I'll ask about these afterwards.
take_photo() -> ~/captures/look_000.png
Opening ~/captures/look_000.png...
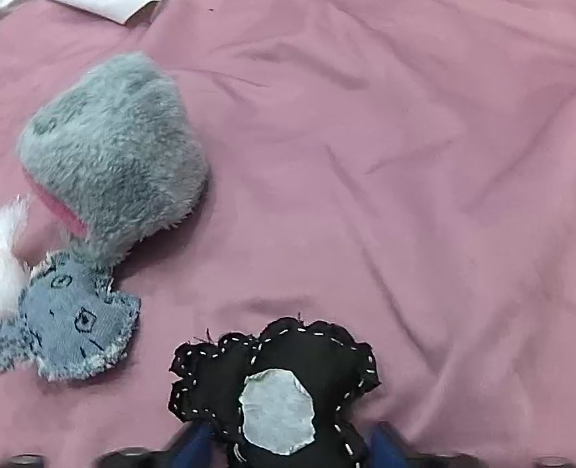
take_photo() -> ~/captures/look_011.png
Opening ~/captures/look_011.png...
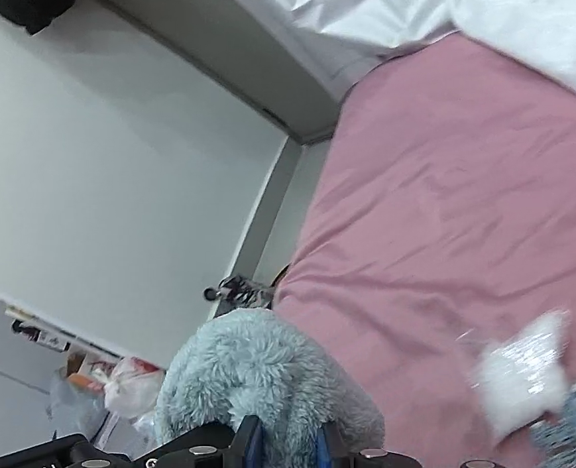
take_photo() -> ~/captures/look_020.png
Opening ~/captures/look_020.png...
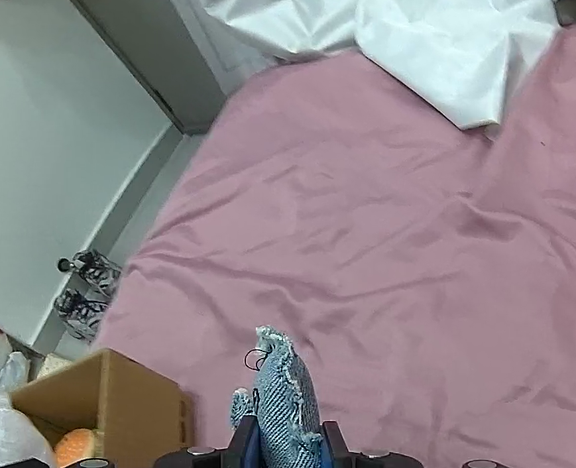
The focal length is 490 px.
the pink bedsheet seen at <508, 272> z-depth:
12.2 inches.
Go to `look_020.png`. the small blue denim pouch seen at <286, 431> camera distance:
4.8 inches.
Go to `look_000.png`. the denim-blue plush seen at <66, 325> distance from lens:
7.1 inches.
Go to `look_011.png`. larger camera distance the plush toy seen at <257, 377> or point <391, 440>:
Point <391, 440>.
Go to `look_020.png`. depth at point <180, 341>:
16.8 inches.
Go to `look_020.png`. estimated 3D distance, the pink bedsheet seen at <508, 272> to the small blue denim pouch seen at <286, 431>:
9.5 inches.
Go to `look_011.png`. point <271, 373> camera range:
5.4 inches.
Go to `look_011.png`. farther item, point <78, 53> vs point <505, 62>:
Point <78, 53>.
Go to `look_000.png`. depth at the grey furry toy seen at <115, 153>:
6.9 inches.
